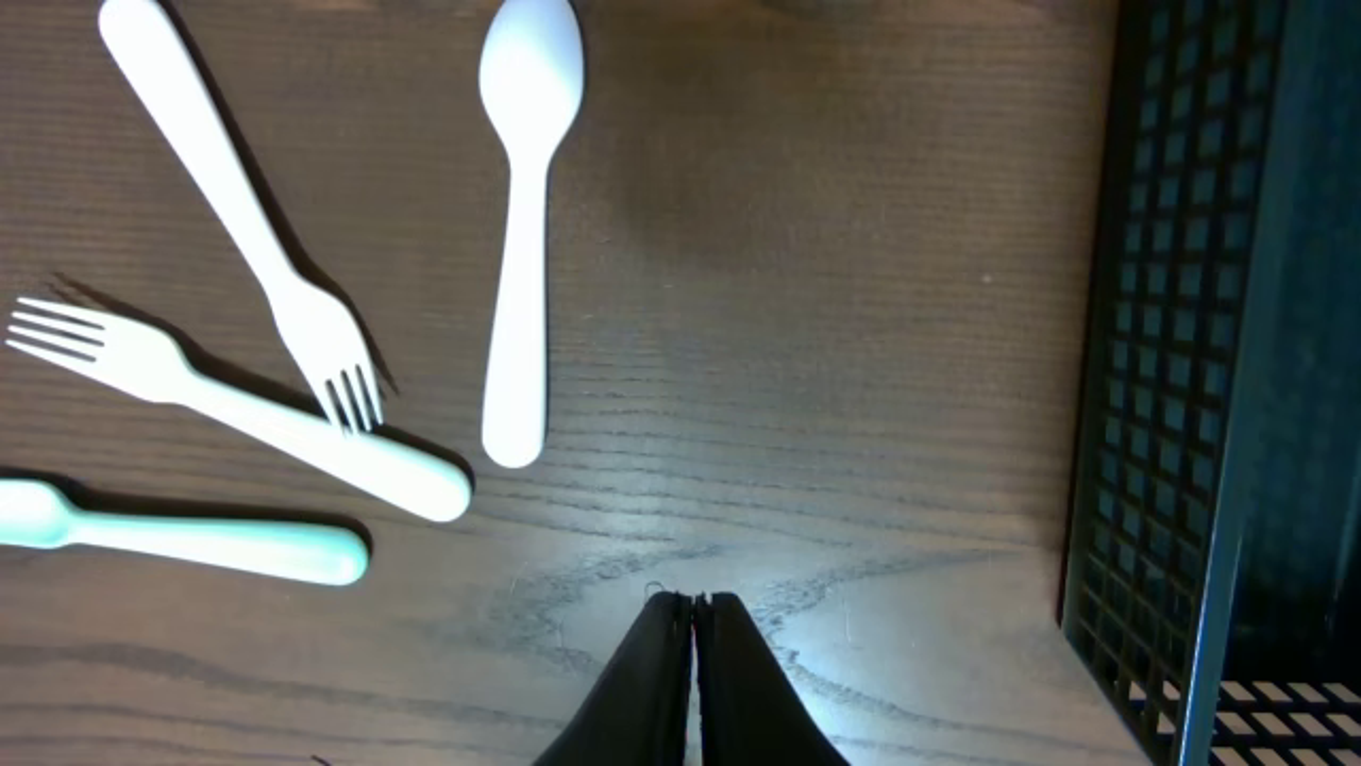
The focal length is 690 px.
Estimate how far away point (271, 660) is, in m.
0.26
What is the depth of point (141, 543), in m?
0.25
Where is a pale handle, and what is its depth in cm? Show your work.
Location: (517, 360)
Edges: (514, 173), (514, 467)
Span in pixels = 467 - 173 = 294 px
Real span ≈ 10.2 cm
Depth = focal length × real span / span in pixels = 690 × 10.2 / 294 = 23.9 cm
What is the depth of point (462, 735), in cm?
26.9
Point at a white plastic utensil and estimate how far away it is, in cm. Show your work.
Location: (130, 358)
Edges: (19, 311), (469, 497)
Span in pixels = √((469 - 19)² + (497 - 311)²) = 487 px
Real span ≈ 17.1 cm
Depth = focal length × real span / span in pixels = 690 × 17.1 / 487 = 24.2 cm
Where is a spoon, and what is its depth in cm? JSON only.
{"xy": [281, 550], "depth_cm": 25.0}
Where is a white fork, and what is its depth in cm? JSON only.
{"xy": [320, 328], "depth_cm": 23.6}
